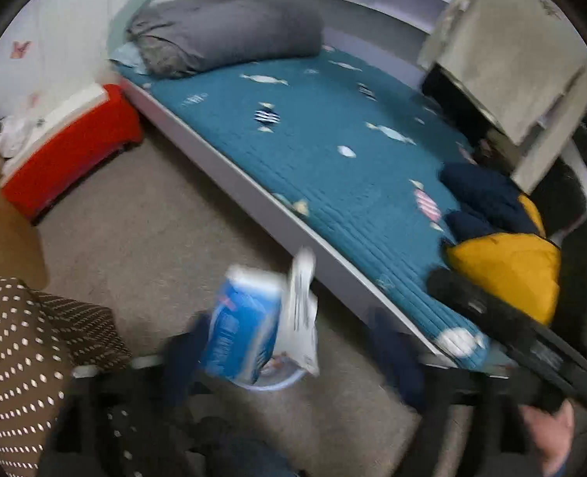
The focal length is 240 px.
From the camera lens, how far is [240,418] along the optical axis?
58.0 cm

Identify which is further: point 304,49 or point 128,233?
point 304,49

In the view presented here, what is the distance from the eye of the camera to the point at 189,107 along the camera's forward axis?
592 millimetres

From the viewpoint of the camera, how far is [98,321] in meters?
0.290

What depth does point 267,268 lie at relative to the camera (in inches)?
33.22

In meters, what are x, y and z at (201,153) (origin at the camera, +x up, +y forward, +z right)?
(0.242, 0.607, -0.258)

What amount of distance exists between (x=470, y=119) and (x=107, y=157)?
181.8cm

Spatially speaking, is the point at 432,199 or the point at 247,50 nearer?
the point at 432,199

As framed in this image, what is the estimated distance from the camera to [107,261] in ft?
2.378

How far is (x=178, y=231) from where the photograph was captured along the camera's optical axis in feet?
2.782

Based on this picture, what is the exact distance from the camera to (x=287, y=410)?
62.4 cm

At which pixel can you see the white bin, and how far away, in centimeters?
[283,381], 45.5 centimeters

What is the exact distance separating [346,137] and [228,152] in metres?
0.324

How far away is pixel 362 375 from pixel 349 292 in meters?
0.440

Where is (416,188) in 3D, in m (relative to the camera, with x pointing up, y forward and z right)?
(0.136, 0.572, 0.331)

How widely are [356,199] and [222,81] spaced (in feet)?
2.139

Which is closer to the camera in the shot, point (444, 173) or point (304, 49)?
point (444, 173)

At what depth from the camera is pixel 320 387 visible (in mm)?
679

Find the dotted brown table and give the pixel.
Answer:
(19, 359)
